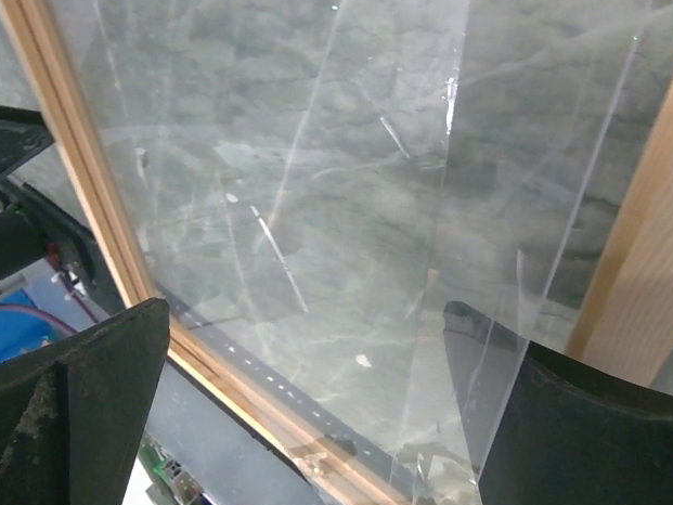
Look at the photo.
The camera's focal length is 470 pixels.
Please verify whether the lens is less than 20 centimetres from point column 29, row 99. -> no
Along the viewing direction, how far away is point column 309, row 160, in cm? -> Approximately 18.7 centimetres.
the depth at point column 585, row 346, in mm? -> 130 millimetres.
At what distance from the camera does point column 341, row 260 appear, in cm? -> I'd estimate 20.8 centimetres.
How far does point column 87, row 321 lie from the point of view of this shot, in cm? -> 64.6 centimetres or so.
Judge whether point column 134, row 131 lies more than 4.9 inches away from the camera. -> yes
